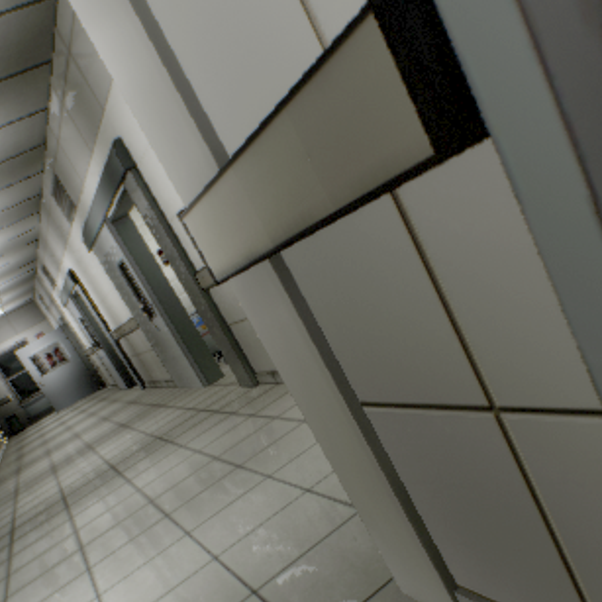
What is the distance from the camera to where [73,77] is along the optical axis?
585 centimetres

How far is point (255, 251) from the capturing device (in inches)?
49.8

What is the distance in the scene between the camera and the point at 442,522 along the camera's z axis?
1276mm

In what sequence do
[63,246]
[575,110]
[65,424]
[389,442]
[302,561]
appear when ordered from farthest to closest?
1. [65,424]
2. [63,246]
3. [302,561]
4. [389,442]
5. [575,110]

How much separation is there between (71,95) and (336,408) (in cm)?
559

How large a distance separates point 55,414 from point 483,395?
19.1 metres

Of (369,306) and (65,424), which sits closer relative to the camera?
(369,306)

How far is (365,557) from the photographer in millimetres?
1898

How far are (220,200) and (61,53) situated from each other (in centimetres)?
518

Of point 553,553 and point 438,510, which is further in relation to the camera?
point 438,510

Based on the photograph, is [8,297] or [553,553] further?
[8,297]

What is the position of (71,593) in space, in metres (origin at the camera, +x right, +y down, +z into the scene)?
(-1.17, 1.49, 2.97)

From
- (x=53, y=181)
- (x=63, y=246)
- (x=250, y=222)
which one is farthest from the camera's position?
(x=63, y=246)

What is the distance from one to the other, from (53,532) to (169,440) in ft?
4.40

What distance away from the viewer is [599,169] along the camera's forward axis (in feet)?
2.08

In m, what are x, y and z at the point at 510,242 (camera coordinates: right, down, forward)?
(0.25, -0.06, 0.77)

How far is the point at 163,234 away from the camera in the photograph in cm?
571

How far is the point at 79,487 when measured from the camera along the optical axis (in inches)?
220

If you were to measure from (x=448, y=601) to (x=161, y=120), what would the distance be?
1.24 meters

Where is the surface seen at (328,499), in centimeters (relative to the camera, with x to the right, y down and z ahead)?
(12, 83, 250)

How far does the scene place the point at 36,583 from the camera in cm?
344

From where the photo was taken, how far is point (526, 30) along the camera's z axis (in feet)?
2.02

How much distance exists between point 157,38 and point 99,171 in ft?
18.8
